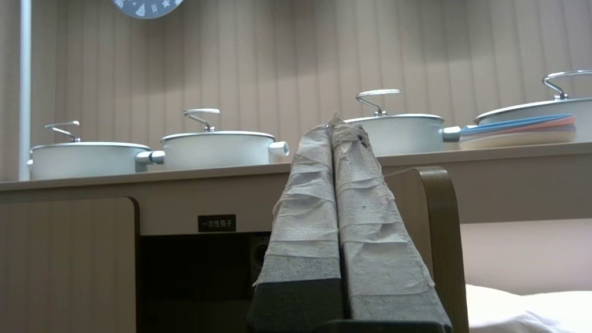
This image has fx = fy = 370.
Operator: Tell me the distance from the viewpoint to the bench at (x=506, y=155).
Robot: 58.2cm.
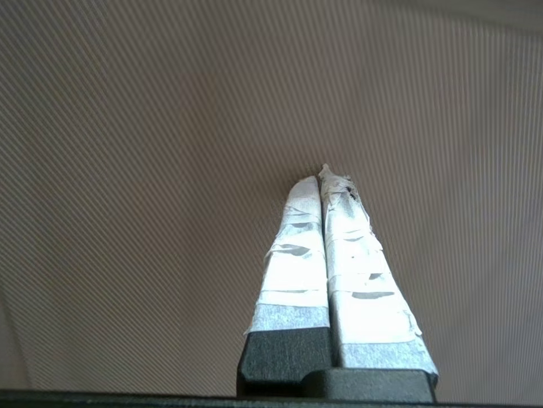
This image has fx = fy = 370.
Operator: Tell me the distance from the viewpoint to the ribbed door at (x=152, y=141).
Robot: 21.6cm.
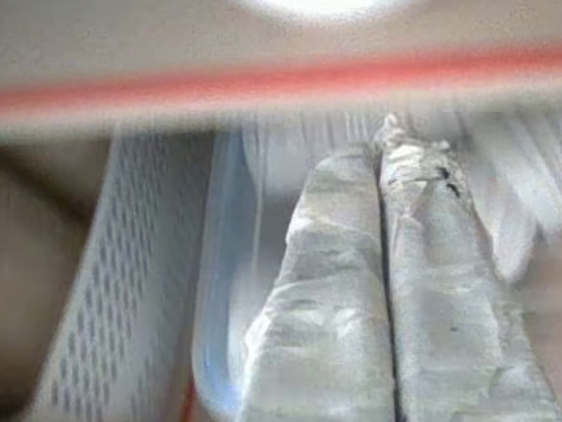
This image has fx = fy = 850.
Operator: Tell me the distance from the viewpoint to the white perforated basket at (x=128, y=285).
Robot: 63.7cm.
